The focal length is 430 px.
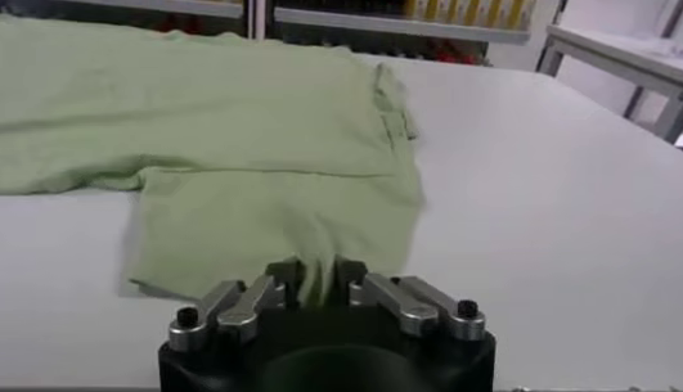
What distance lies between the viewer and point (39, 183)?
0.31 m

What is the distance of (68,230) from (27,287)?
5.3cm

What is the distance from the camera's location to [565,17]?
1444 mm

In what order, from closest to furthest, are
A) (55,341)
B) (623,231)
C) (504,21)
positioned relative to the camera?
(55,341), (623,231), (504,21)

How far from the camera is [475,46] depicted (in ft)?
5.02

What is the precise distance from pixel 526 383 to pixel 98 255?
268 mm

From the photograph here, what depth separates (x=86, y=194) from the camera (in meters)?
0.32

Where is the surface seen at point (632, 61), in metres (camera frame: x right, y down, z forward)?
(0.719, -0.333, 1.077)

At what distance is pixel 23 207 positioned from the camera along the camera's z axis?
298 mm

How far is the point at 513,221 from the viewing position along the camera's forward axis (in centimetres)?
36.5

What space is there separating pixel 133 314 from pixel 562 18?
162.1 cm

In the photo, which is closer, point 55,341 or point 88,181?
point 55,341

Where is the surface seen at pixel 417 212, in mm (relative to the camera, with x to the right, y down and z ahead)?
(63, 14, 357)

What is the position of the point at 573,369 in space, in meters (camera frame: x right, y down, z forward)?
(0.132, 0.099, 0.244)

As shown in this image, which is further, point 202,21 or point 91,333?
point 202,21

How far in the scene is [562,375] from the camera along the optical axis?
0.24m

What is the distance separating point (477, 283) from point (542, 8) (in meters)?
1.49

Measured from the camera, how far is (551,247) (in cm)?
34.1

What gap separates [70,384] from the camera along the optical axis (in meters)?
0.20

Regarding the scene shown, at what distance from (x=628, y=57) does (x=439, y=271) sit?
3.591ft

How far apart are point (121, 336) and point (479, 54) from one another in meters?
1.56

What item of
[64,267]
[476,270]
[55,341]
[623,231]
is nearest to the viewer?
[55,341]

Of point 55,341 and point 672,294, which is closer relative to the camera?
point 55,341
